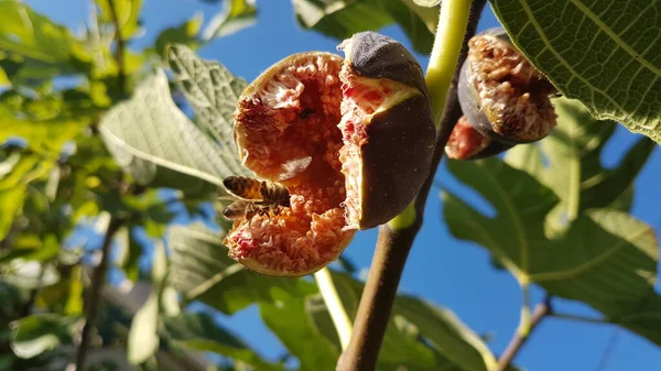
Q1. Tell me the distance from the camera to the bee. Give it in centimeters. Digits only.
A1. 23.0

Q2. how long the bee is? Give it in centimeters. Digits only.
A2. 1.3

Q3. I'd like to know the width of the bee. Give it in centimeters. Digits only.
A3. 0.9

